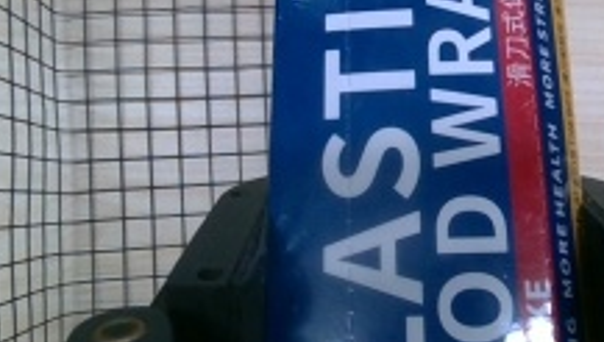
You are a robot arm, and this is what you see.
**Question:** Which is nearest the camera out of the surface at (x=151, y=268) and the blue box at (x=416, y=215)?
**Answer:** The blue box at (x=416, y=215)

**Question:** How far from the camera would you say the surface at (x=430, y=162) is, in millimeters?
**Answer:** 80 mm

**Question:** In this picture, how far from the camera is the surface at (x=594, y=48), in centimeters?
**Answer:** 27.7 cm

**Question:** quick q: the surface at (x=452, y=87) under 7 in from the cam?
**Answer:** Yep

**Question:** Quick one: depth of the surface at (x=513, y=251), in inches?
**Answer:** 3.0 in

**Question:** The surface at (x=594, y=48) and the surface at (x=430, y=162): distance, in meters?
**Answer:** 0.239 m

